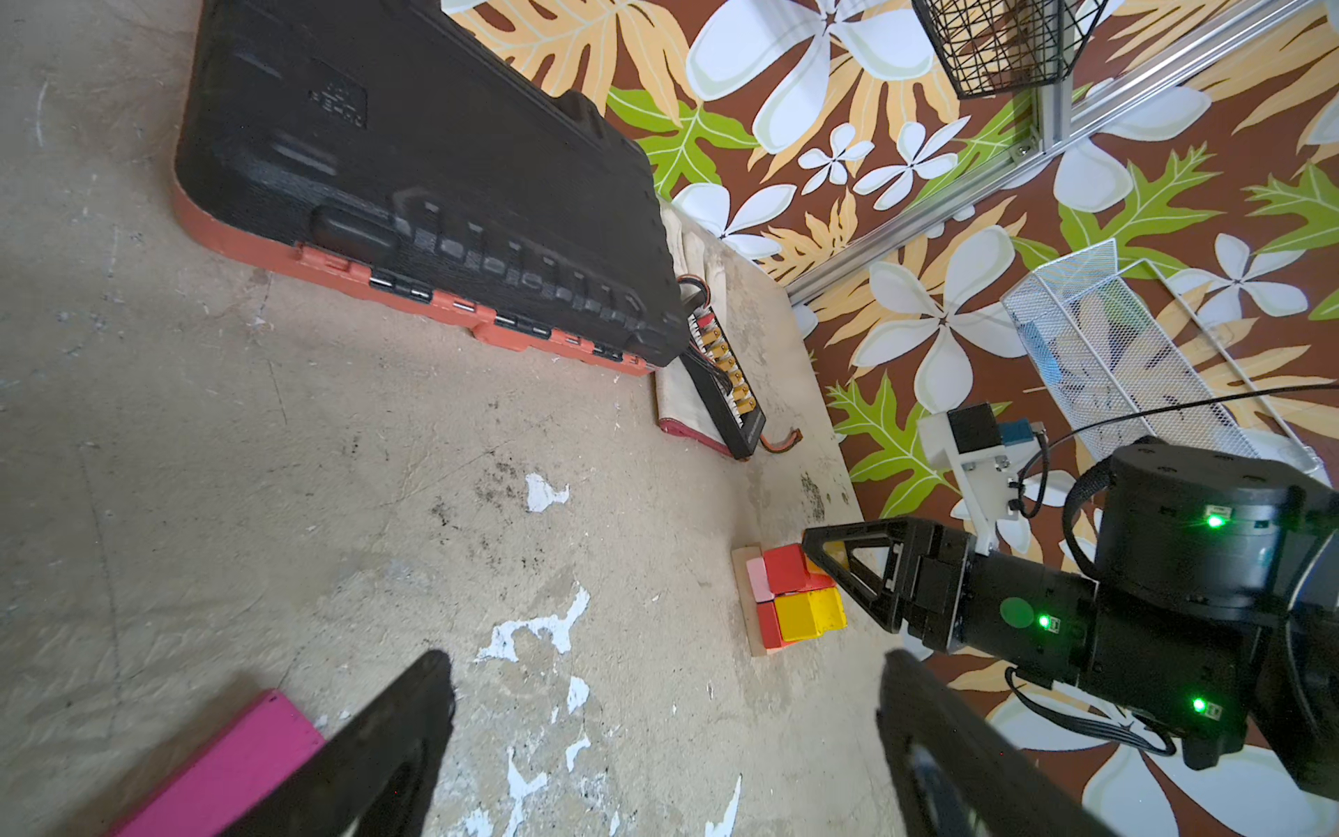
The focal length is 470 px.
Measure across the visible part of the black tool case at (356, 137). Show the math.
Actual size: about 25.7 cm
Edges: (190, 92), (661, 222)
Apparent size = sqrt((661 - 190)^2 + (222 - 92)^2) = 489 px
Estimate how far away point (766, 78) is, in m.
0.481
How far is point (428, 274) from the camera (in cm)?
21.2
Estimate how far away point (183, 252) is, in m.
0.181
